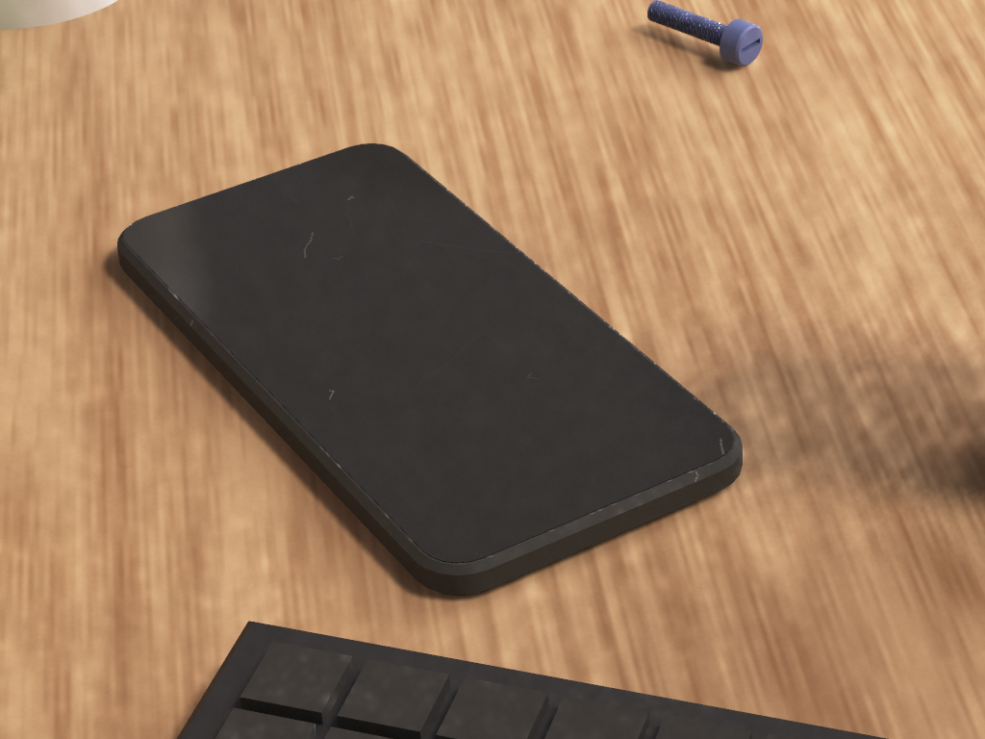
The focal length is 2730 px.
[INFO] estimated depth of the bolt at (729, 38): 28.0 inches
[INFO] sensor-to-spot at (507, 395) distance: 23.1 inches
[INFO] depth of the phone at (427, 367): 23.5 inches
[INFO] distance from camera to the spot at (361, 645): 20.2 inches
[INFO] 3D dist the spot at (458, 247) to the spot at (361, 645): 5.8 inches
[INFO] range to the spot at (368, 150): 26.6 inches
